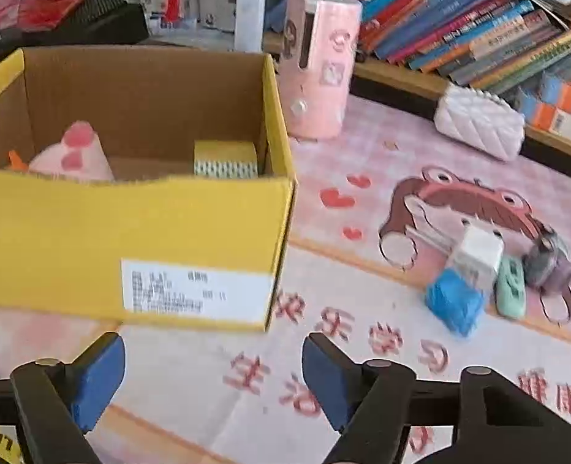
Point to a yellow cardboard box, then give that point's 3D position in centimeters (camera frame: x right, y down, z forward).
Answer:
(99,243), at (-10.1, 0.6, 23.6)

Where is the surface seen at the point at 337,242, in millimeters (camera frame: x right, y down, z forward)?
(44, 9, 380)

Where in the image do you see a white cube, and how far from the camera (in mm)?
(479,255), 355 mm

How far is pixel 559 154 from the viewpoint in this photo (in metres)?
0.601

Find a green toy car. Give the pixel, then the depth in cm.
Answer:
(511,292), 34.1 cm

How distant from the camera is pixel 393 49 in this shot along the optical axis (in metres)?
0.680

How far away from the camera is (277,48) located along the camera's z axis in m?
0.682

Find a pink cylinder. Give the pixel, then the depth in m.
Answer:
(320,62), 0.459 m

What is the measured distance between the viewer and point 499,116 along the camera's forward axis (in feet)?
1.800

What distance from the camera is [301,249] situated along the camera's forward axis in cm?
36.7

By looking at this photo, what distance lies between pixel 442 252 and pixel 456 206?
88 millimetres

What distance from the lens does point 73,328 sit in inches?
10.51

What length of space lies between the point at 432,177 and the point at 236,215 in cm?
33.3

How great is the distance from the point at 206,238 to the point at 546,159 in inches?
23.15

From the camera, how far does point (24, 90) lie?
0.368 metres

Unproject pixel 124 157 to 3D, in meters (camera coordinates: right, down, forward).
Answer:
(-0.159, -0.075, 0.432)

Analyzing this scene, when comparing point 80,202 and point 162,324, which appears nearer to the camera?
point 80,202

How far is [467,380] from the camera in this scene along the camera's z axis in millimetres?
87

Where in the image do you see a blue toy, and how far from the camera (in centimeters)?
(454, 298), 31.9 centimeters

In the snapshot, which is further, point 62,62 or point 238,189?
point 62,62

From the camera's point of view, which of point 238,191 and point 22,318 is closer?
point 238,191

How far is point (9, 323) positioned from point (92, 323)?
0.192 feet

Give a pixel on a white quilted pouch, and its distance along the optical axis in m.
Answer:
(479, 121), 0.544 m
